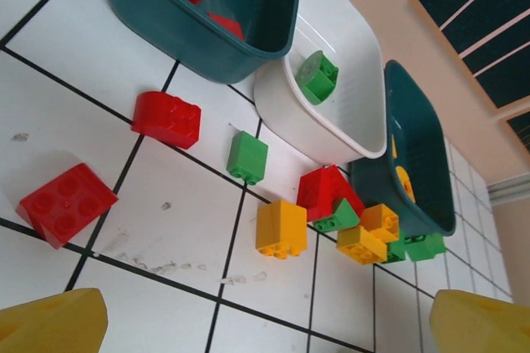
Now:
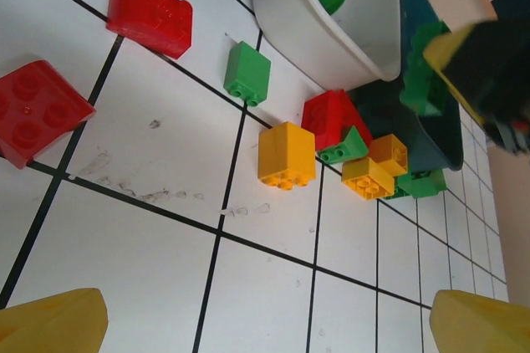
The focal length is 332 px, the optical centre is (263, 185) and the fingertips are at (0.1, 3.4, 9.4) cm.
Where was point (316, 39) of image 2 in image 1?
[307, 126]
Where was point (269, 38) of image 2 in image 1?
[268, 124]
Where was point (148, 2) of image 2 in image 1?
[165, 109]
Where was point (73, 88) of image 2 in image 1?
[102, 182]
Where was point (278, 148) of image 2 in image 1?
[273, 222]
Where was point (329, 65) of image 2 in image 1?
[321, 145]
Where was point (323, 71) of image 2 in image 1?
[316, 150]
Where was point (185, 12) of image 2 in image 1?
[194, 115]
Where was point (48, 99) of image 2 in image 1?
[84, 194]
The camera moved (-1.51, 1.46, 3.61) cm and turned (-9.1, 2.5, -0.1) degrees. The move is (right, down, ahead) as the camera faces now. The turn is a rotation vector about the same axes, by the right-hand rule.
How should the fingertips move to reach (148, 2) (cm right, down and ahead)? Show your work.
Match in image 1: (165, 109)
Lens distortion: small
Without the rotation = (165, 109) rotated by (9.1, -2.5, 0.1) degrees = (144, 49)
Shift in y = 49 - 2 = 47 px
Pixels from centre = 49 - 185 = -136 px
Depth = (focal length · move down - pixels from centre · move ahead) / shift = (332 · 1.46 - (-136) · 3.61) / 47 = (484.72 - (-490.96)) / 47 = 975.68 / 47 = 20.8 cm
Right of the camera ≈ -7.3 cm
Down from the camera ≈ -11.6 cm
From the fingertips = (right, down, depth) - fingertips = (-7.3, -11.6, 20.8) - (0.1, 3.4, 9.4) = (-7.4, -15.0, 11.4) cm
Between the fingers? no
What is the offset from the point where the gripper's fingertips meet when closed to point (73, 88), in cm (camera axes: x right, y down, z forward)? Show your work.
Match in image 1: (102, 182)
Lens distortion: small
Without the rotation = (102, 182) rotated by (9.1, -2.5, 0.1) degrees = (81, 128)
Shift in y = 128 - 88 = 40 px
Pixels from centre = 128 - 185 = -57 px
Depth = (focal length · move down - pixels from centre · move ahead) / shift = (332 · 1.46 - (-57) · 3.61) / 40 = (484.72 - (-205.77)) / 40 = 690.49 / 40 = 17.3 cm
Right of the camera = (x - centre x) · depth / focal length = (73 - 263) · 17.3 / 332 = -9.9 cm
Down from the camera = (y - centre y) · depth / focal length = (88 - 185) · 17.3 / 332 = -5.1 cm
From the fingertips = (right, down, depth) - fingertips = (-9.9, -5.1, 17.3) - (0.1, 3.4, 9.4) = (-10.0, -8.5, 7.9) cm
Between the fingers? no
